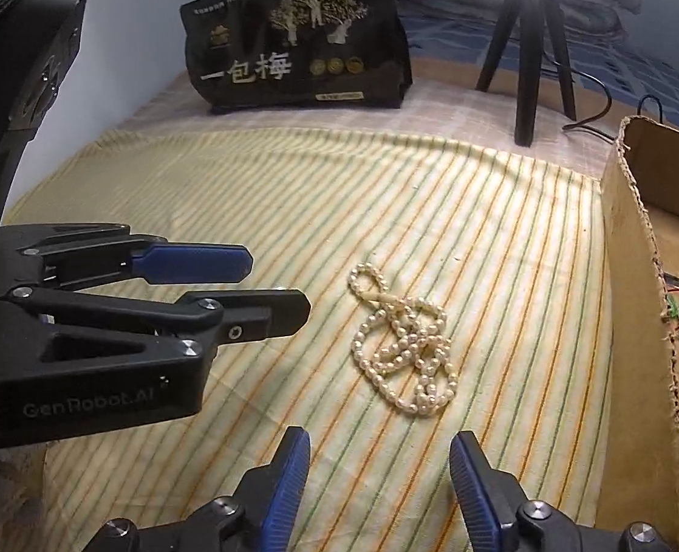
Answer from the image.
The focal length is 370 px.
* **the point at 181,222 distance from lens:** 25 cm
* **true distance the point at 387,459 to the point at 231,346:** 9 cm
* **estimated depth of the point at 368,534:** 11 cm
